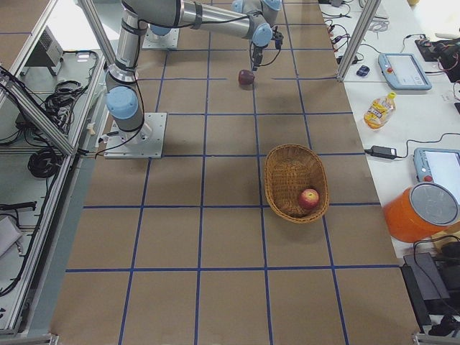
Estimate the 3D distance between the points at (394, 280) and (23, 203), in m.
2.15
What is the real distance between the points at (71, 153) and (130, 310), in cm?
150.8
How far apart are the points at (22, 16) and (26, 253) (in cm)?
148.0
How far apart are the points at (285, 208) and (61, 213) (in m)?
1.68
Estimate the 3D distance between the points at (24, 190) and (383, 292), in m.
2.18
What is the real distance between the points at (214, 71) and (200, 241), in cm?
92.8
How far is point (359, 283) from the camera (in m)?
0.92
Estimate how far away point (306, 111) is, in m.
1.30
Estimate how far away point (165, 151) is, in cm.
119.6
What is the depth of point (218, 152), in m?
1.19
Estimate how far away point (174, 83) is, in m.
1.40
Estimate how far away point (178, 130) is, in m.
1.26
